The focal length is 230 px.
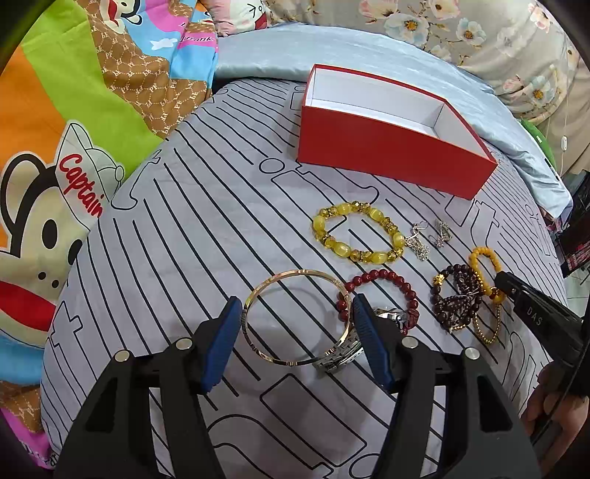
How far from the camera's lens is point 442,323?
14.8 centimetres

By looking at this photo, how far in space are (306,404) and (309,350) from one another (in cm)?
3.8

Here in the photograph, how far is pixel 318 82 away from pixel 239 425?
0.42m

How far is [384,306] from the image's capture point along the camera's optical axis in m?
0.16

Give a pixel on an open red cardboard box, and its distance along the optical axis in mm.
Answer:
(387, 158), 204 mm

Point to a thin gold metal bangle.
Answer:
(297, 318)

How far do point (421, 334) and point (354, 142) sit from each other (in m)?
0.18

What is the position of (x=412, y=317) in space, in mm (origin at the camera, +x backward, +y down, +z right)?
(-147, 59, 89)

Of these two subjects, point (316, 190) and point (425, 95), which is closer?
point (316, 190)

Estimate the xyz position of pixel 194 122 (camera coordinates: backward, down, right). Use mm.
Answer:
(-263, -163, -139)

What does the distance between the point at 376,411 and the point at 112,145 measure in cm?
35.3

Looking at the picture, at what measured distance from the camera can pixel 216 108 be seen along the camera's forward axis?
0.943ft

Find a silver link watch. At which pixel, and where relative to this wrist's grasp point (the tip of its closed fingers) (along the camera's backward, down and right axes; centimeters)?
(343, 353), offset (0.0, 3.9, 3.1)

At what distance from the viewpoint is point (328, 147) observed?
20.7 centimetres

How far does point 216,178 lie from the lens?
208 mm

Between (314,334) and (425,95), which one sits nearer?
(314,334)

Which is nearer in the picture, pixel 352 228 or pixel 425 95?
pixel 352 228

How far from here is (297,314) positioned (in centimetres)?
15.1

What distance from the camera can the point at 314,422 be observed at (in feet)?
0.36

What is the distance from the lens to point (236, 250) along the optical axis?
0.565 ft

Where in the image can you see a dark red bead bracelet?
(379, 298)

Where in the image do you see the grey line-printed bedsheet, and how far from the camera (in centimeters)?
(176, 235), 17.3 centimeters
